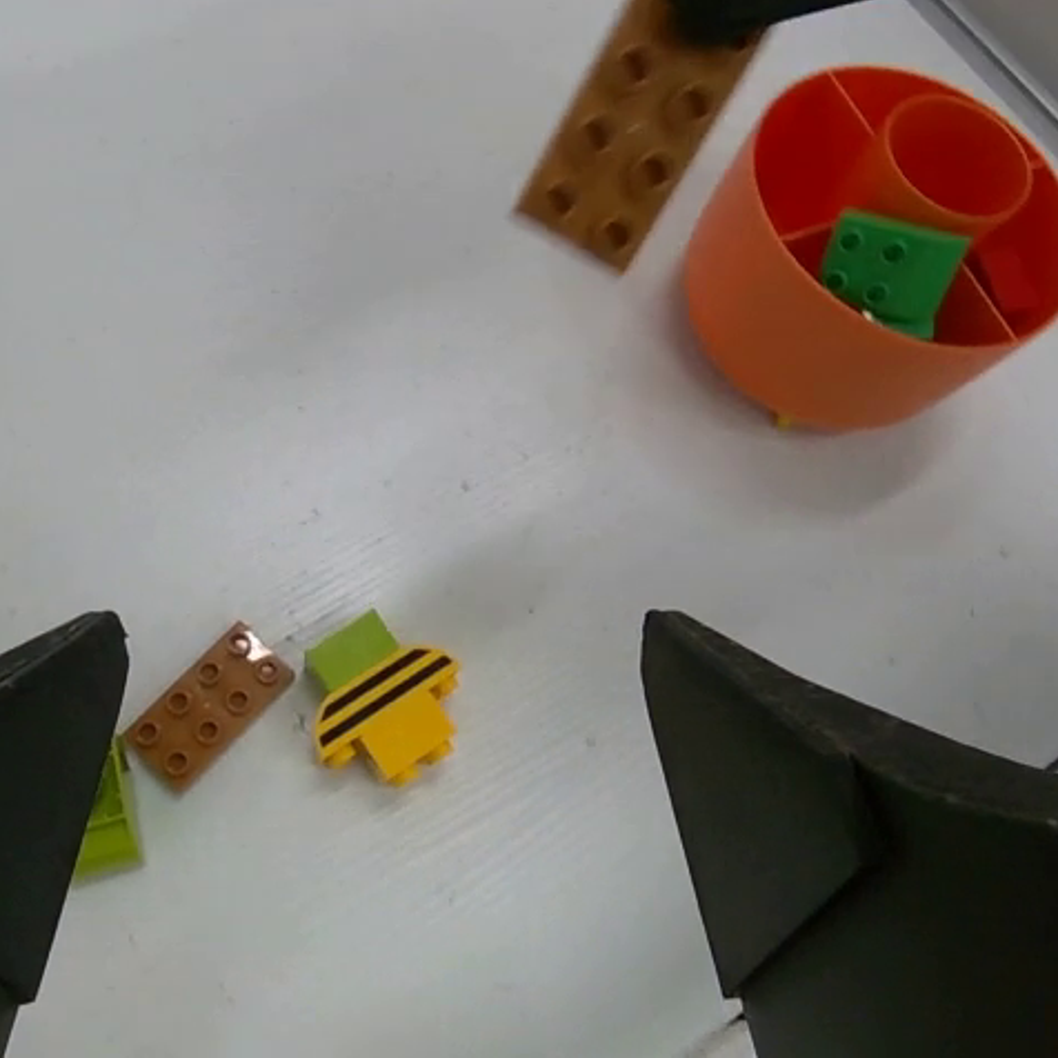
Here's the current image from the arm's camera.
[request] in this photo, which way does the lime brick seen at (354, 650) have to slide to end up at the bowl seen at (805, 325): right or left?
[reply] right
[request] From this view, does the green lego seen at (894, 265) appear wider than 9.6 centimeters?
[reply] no
[request] The green lego seen at (894, 265) stays where it is. Does the lime brick seen at (354, 650) need to be moved left or right to reach it?
[reply] right
[request] From what you can see on screen, is the lime brick seen at (354, 650) up or down from the bowl seen at (805, 325)?
[reply] down
